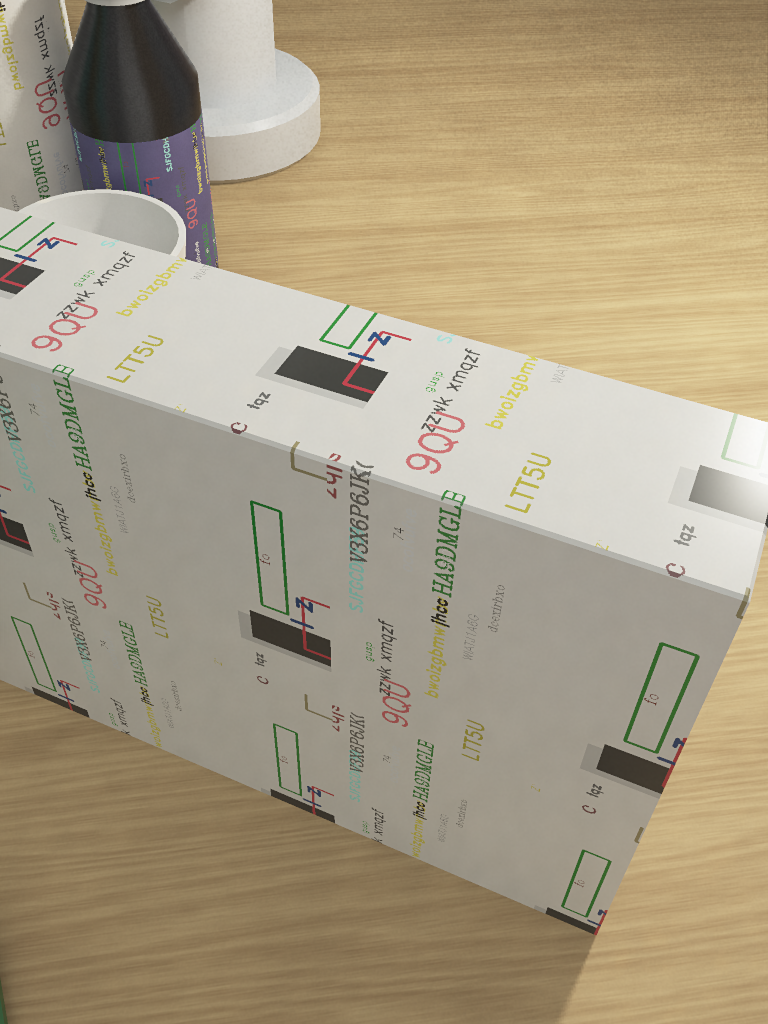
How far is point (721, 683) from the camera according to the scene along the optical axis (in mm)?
366

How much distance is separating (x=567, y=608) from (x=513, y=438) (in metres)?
0.037

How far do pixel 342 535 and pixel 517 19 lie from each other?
0.692 meters

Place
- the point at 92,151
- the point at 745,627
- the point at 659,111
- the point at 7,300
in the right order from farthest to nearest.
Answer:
the point at 659,111, the point at 92,151, the point at 745,627, the point at 7,300

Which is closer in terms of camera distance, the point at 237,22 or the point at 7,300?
the point at 7,300

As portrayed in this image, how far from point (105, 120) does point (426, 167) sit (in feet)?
0.799

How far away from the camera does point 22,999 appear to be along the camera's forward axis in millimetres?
287

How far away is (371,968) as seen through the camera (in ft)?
0.967

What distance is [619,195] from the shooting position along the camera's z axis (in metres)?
0.604

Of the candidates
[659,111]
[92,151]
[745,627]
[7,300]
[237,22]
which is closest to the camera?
[7,300]

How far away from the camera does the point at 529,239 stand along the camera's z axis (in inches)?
22.36

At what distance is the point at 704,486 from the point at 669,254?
39.2 centimetres

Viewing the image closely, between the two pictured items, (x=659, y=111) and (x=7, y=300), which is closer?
(x=7, y=300)

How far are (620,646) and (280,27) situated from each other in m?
0.691

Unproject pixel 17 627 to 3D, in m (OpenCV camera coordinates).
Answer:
(-0.117, 0.037, 0.323)

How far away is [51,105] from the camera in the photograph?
450 mm

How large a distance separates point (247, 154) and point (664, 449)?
446 mm

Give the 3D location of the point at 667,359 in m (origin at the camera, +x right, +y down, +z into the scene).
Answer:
(0.139, -0.075, 0.496)

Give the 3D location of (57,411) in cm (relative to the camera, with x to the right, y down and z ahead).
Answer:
(-7.6, -2.3, 23.5)

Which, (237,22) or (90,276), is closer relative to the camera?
(90,276)

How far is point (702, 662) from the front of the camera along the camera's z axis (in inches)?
7.96

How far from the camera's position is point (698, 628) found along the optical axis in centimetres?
19.6

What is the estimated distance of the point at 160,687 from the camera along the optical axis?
31.0 centimetres
